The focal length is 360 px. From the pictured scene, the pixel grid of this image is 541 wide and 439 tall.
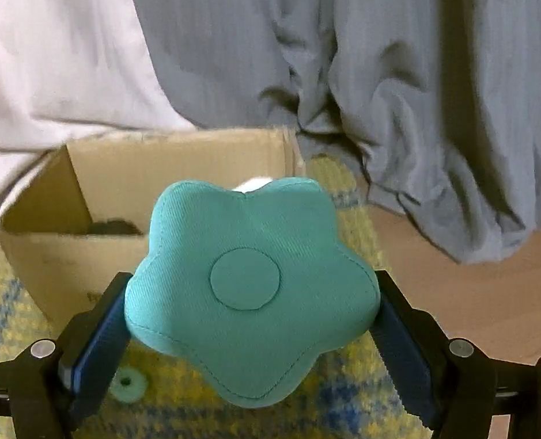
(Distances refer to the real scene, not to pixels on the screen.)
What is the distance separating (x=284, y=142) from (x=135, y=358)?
0.246 metres

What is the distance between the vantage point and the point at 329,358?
0.302m

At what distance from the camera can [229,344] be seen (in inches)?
3.80

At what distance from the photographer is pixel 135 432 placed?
24.3 centimetres

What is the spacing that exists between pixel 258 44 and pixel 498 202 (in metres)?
0.339

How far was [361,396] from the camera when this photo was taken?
0.886 ft

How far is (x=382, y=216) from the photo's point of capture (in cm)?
46.0

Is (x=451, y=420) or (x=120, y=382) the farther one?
(x=120, y=382)

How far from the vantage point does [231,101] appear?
1.457ft

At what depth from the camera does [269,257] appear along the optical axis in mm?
107

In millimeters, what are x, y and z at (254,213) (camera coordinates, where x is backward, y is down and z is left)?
(-114, -2, 5)

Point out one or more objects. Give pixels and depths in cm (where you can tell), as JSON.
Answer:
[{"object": "small teal ring", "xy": [129, 382]}, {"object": "teal star-shaped cushion", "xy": [251, 294], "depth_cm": 10.1}, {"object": "round wooden table", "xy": [533, 305], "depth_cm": 32.4}]

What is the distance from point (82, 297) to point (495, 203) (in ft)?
1.444

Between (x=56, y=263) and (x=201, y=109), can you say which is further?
(x=201, y=109)

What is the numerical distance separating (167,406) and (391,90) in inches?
17.25

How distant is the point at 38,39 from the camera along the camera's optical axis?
1.060 feet

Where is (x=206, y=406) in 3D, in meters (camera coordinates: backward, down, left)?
(-0.268, 0.159, 0.051)

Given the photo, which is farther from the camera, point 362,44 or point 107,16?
point 107,16
